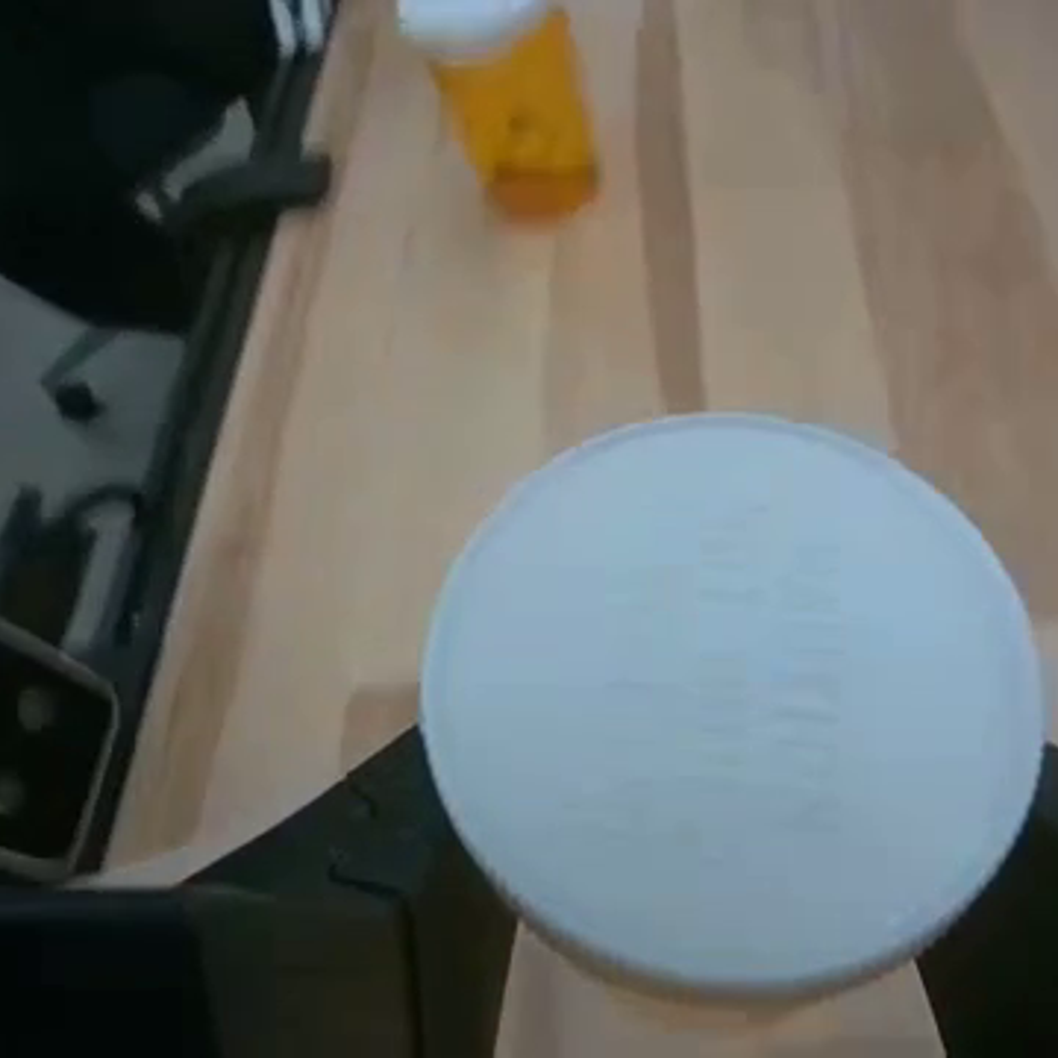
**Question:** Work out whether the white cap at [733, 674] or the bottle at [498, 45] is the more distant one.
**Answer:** bottle

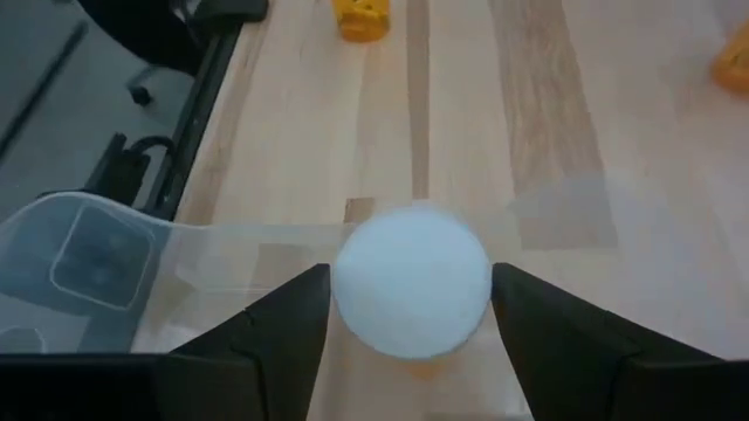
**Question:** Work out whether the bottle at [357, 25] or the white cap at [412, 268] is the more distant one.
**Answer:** bottle

